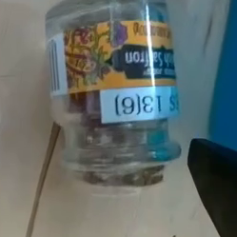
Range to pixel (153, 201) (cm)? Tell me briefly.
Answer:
Pixel (153, 201) lies at roughly 13.2 centimetres from the camera.
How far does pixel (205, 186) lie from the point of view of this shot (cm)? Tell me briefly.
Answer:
Along the camera's viewing axis, pixel (205, 186) is 11.4 centimetres out.
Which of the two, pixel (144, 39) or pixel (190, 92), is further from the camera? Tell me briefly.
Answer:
Of pixel (144, 39) and pixel (190, 92), the more distant from the viewpoint is pixel (190, 92).
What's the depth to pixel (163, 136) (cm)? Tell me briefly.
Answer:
From the lens, pixel (163, 136) is about 9.3 centimetres away.
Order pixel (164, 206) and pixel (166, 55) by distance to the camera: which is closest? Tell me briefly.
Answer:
Of pixel (164, 206) and pixel (166, 55), the lower depth value goes to pixel (166, 55).
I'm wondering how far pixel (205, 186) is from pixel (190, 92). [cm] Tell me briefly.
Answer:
The distance separating pixel (190, 92) and pixel (205, 186) is roughly 4.2 centimetres.
